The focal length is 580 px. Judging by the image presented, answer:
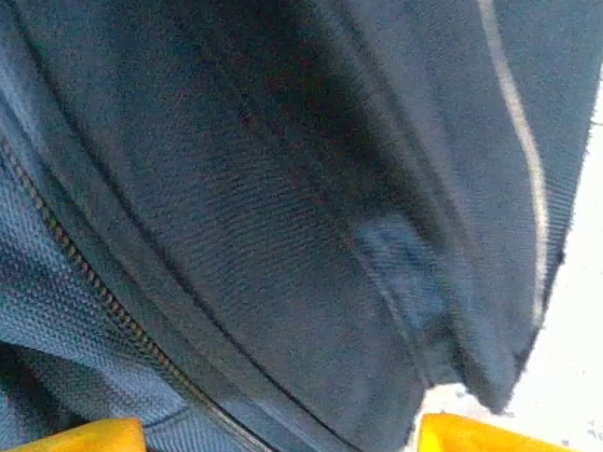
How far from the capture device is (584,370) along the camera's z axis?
0.681 meters

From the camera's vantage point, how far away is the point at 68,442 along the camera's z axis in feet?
0.256

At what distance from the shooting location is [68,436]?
0.080 metres

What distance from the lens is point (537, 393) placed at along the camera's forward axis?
693mm
